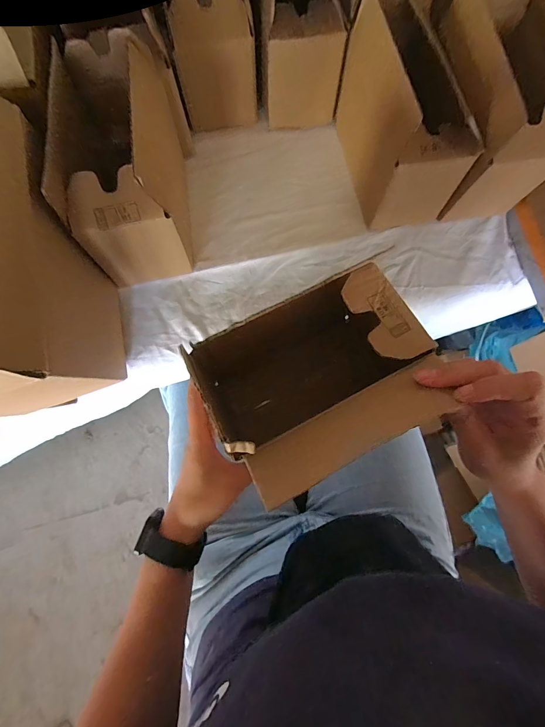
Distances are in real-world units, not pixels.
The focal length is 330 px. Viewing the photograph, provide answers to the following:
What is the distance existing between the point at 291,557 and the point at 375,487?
0.17 meters

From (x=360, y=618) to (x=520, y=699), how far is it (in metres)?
0.09

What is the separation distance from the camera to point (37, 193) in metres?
0.29

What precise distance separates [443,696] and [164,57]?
58.8 centimetres

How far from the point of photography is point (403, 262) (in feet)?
1.47

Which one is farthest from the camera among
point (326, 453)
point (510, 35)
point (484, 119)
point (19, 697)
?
point (19, 697)

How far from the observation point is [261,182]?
477mm

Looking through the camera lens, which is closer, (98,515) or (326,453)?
(326,453)

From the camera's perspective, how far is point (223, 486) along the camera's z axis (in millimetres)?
296

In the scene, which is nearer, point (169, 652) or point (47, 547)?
point (169, 652)

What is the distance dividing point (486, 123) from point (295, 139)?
0.815 ft

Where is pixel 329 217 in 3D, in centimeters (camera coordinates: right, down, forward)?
(7.8, -20.1, 46.0)

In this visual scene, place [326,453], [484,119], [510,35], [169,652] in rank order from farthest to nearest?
1. [510,35]
2. [484,119]
3. [169,652]
4. [326,453]

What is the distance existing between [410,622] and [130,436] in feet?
3.11

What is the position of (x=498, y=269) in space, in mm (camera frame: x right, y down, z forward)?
(313, -130, 461)

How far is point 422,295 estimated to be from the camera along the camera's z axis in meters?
0.45

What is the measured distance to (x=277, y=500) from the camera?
21.2cm

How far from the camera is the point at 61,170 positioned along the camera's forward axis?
309 mm

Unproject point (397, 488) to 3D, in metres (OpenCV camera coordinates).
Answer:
(0.180, 0.180, 0.479)

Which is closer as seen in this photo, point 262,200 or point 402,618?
point 402,618

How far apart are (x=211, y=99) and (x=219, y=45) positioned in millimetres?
58

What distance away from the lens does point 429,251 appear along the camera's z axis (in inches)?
17.95

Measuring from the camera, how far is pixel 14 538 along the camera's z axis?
0.96 meters
